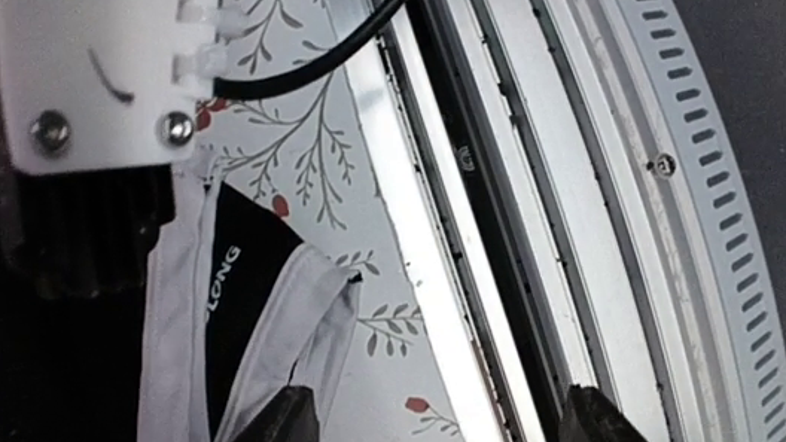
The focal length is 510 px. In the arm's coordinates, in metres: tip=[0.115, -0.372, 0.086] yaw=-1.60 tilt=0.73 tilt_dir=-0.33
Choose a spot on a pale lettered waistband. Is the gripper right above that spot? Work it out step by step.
Pale lettered waistband: pixel (177, 371)
Spot straight below the gripper: (383, 354)
Offset right in the image: about -0.070 m
Offset up in the image: about -0.005 m
Image right, in the arm's axes = (cos(yaw), sin(yaw)) = (cos(-1.60), sin(-1.60)) = (-0.029, -1.000)
Image up, in the arm's axes = (-sin(yaw), cos(yaw)) = (1.000, -0.029)
Move = offset right * image right + offset up * image up = -0.070 * (-0.029, -1.000) + (-0.005) * (1.000, -0.029) = (-0.003, 0.070) m
New position = tip + move = (0.115, -0.372) + (-0.003, 0.070) = (0.112, -0.302) m
Distance to move = sqrt((-0.003)^2 + 0.070^2) = 0.070 m
Lined up (within 0.02 m)? 0.070 >= 0.02, so no
